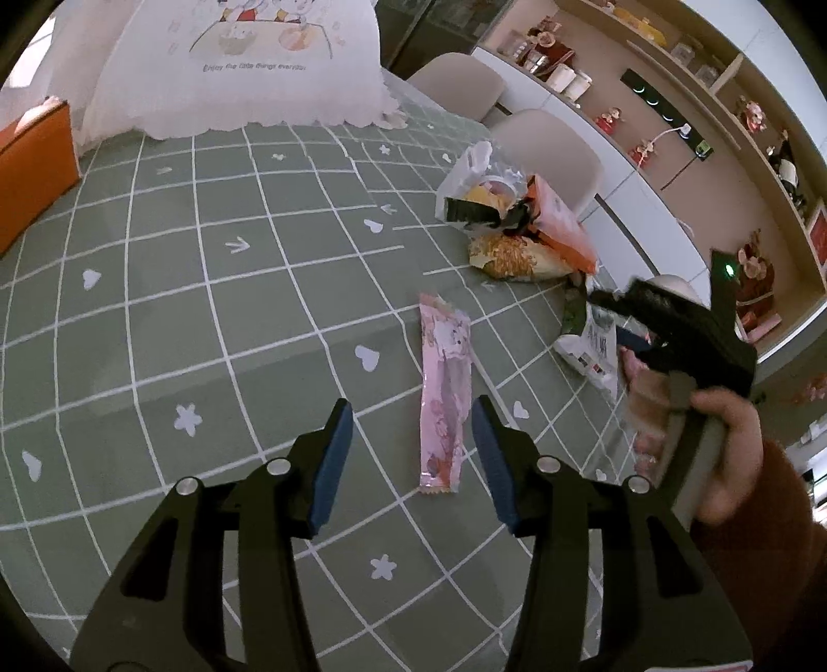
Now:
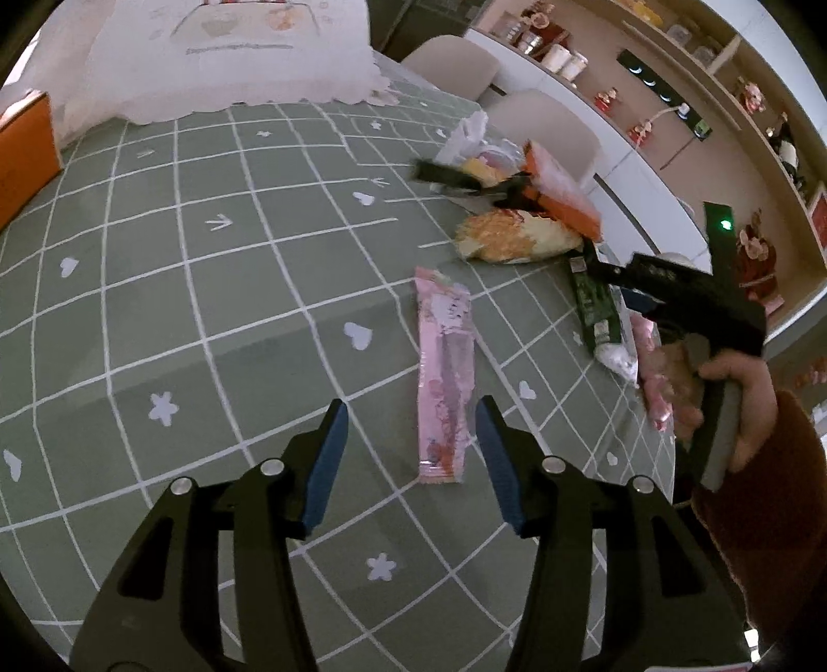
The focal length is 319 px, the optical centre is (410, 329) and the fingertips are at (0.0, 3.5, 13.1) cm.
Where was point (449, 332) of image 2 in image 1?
[450, 357]
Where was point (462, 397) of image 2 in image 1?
[460, 416]
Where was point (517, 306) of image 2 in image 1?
[514, 330]
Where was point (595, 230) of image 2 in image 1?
[590, 268]
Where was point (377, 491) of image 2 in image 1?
[380, 498]
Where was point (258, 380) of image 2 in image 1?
[276, 396]
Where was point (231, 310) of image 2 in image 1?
[250, 329]
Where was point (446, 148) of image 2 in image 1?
[451, 176]
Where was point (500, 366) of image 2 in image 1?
[496, 387]
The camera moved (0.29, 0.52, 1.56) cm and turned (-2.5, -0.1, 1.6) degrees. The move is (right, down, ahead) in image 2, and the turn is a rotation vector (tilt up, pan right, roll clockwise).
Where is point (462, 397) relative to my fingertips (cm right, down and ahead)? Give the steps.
In image 1: (460, 416)
Lens distortion: small
With the camera's turn undone = (460, 416) rotated by (2.5, 0.1, -1.6) degrees = (462, 400)
Shift in y = 400 - 397 = 3 px, too small to triangulate
Depth by eye ≈ 15.7 cm
Right of the camera ≈ 2.6 cm
Down from the camera ≈ 3.5 cm
Offset = (right, down, depth) - fingertips = (2.6, 3.5, 15.7) - (0.0, 3.5, 13.1) = (2.6, 0.0, 2.6) cm
Would the fingertips close on that exact spot? no
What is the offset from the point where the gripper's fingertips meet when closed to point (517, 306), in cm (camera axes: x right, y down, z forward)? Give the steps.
In image 1: (514, 330)
Lens distortion: small
With the camera's turn undone = (514, 330) rotated by (2.5, 0.1, -1.6) degrees = (515, 313)
Shift in y = 313 - 306 = 7 px, too small to triangulate
Depth by eye ≈ 22.9 cm
Right of the camera ≈ 8.0 cm
Down from the camera ≈ -1.7 cm
Offset = (right, down, depth) - fingertips = (8.0, -1.7, 22.9) - (0.0, 3.5, 13.1) = (8.0, -5.2, 9.8) cm
Would the fingertips close on that exact spot? no
